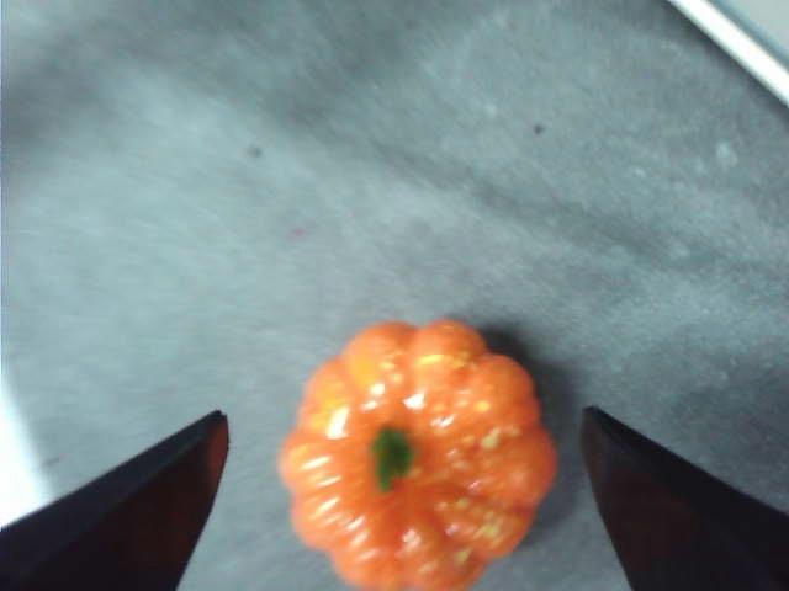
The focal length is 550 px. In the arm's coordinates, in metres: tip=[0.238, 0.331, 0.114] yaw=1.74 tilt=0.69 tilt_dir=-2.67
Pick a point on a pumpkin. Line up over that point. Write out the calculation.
Pumpkin: at (418, 453)
Where the gripper would land: (435, 432)
Gap right in the image ≈ -0.005 m
Gap up in the image ≈ -0.005 m
Image right, in the arm's axes = (cos(yaw), sin(yaw)) = (cos(1.74), sin(1.74)) = (-0.168, 0.986)
Image up, in the arm's axes = (-sin(yaw), cos(yaw)) = (-0.986, -0.168)
Move = gap right × image right + gap up × image up = -0.005 × (-0.168, 0.986) + (-0.005) × (-0.986, -0.168) = (0.006, -0.004) m
Target = tip + move = (0.238, 0.331) + (0.006, -0.004) = (0.244, 0.327) m
Distance to move = √(0.006² + (-0.004)²) = 0.007 m
Already lined up (within 0.02 m)? 0.007 < 0.02, so yes
